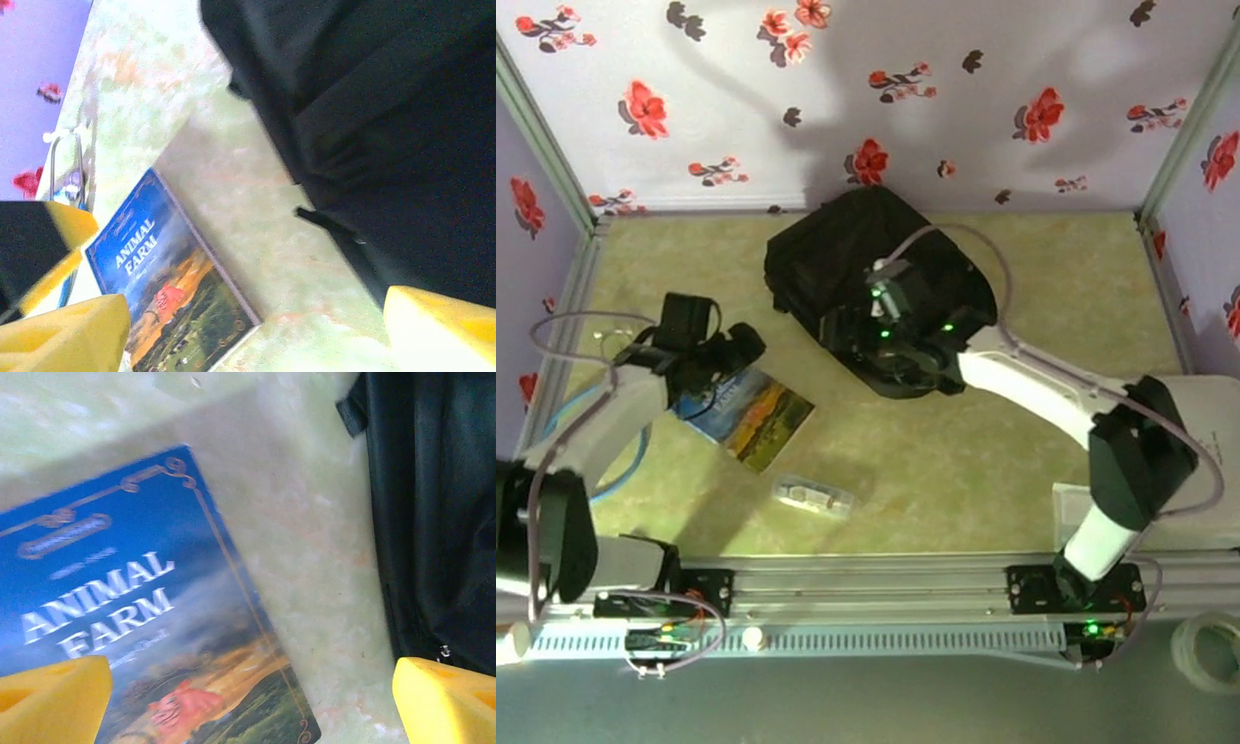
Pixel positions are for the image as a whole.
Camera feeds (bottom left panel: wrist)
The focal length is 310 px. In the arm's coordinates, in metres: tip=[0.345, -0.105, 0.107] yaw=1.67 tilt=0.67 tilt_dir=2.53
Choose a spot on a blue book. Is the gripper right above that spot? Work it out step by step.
Blue book: at (140, 628)
Going straight down, the gripper lands at: (184, 608)
Offset right in the picture ~ -0.023 m
Offset up in the picture ~ -0.009 m
Picture right, in the arm's axes = (cos(yaw), sin(yaw)) = (cos(1.67), sin(1.67)) = (-0.099, 0.995)
Picture up, in the arm's axes = (-sin(yaw), cos(yaw)) = (-0.995, -0.099)
Move = offset right * picture right + offset up * picture up = -0.023 * (-0.099, 0.995) + (-0.009) * (-0.995, -0.099) = (0.011, -0.022) m
Target = tip + move = (0.345, -0.105) + (0.011, -0.022) = (0.356, -0.127) m
Length of the move = sqrt(0.011**2 + (-0.022)**2) = 0.025 m
Lined up (within 0.02 m)? 0.025 >= 0.02, so no
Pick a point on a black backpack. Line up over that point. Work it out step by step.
Black backpack: at (442, 511)
Going straight down, the gripper lands at: (184, 608)
Offset right in the picture ~ 0.167 m
Offset up in the picture ~ 0.061 m
Picture right, in the arm's axes = (cos(yaw), sin(yaw)) = (cos(1.67), sin(1.67)) = (-0.099, 0.995)
Picture up, in the arm's axes = (-sin(yaw), cos(yaw)) = (-0.995, -0.099)
Move = offset right * picture right + offset up * picture up = 0.167 * (-0.099, 0.995) + 0.061 * (-0.995, -0.099) = (-0.077, 0.160) m
Target = tip + move = (0.345, -0.105) + (-0.077, 0.160) = (0.268, 0.055) m
Length of the move = sqrt((-0.077)**2 + 0.160**2) = 0.178 m
Lined up before the move (within 0.02 m)? 0.178 >= 0.02, so no
